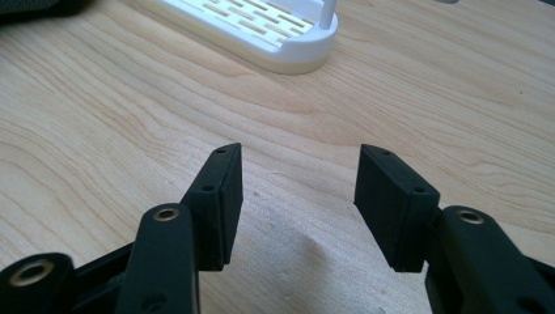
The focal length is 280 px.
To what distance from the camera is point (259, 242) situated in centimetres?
12.2

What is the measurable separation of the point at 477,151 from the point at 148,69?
206 mm

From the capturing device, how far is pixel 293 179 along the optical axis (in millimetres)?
142

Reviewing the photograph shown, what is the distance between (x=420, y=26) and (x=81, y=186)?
28.2cm

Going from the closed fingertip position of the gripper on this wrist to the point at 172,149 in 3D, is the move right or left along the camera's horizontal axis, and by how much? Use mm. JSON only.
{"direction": "left", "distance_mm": 61}

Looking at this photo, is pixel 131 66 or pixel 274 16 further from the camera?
pixel 274 16

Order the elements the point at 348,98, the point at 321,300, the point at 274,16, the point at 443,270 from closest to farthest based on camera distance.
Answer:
the point at 443,270, the point at 321,300, the point at 348,98, the point at 274,16

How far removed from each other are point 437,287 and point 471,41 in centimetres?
26.4

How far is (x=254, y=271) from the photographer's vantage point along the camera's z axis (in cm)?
11.5

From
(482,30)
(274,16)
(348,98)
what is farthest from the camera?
(482,30)

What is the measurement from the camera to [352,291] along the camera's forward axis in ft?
0.380

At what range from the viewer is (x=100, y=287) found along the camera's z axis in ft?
0.202

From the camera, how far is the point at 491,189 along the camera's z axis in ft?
0.513

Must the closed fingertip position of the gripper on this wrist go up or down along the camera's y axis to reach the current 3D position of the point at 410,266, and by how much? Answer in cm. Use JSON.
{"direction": "down", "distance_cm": 2.2}

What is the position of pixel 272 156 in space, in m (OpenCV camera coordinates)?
(-0.002, -0.001, 0.149)

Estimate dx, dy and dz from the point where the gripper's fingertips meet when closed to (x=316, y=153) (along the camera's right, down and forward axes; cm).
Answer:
(1.2, -1.0, 4.1)

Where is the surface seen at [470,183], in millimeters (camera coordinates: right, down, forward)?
(108, 14, 156)

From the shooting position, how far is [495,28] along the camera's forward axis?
272 millimetres

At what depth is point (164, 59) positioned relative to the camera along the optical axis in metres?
0.180

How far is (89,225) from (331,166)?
0.114 metres

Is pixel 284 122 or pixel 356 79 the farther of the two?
pixel 356 79

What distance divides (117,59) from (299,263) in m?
0.160

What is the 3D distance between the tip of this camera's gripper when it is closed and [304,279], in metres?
0.042

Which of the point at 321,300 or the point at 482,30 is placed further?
the point at 482,30

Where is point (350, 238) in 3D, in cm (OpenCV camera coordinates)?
(3.3, 3.7, 12.9)

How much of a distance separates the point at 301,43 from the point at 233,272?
13.2cm

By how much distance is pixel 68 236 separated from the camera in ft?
0.369
